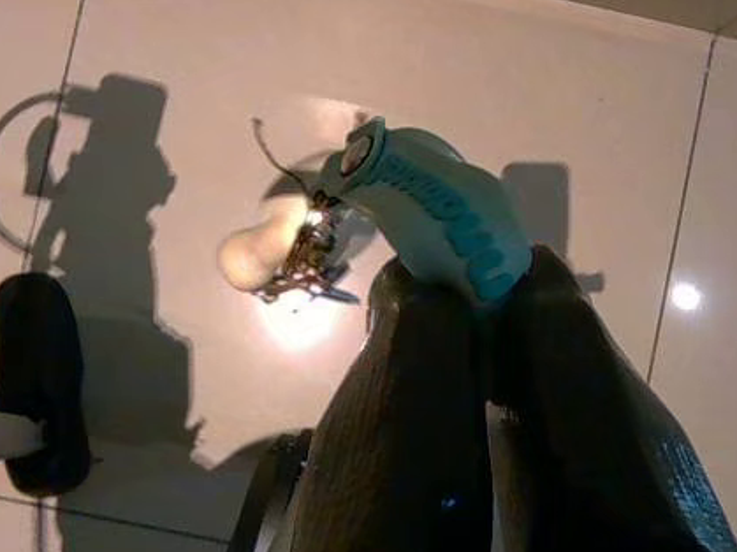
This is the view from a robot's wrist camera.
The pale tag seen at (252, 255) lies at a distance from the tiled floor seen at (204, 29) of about 21 cm.
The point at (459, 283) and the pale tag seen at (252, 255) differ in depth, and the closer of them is the point at (459, 283).
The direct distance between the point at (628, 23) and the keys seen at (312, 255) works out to 36 cm.
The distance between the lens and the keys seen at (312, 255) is 63 cm.
